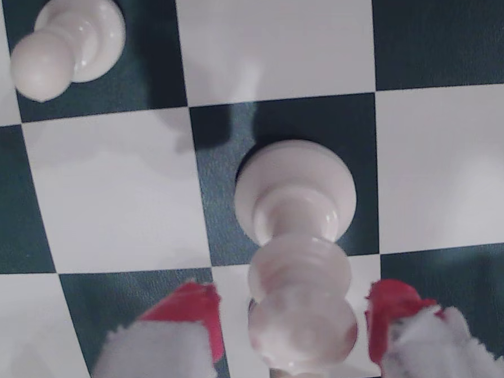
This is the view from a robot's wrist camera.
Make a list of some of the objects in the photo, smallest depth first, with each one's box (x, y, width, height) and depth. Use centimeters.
white chess piece: [249, 233, 108, 140], 9.8 cm
white chess pawn: [234, 140, 123, 234], 12.9 cm

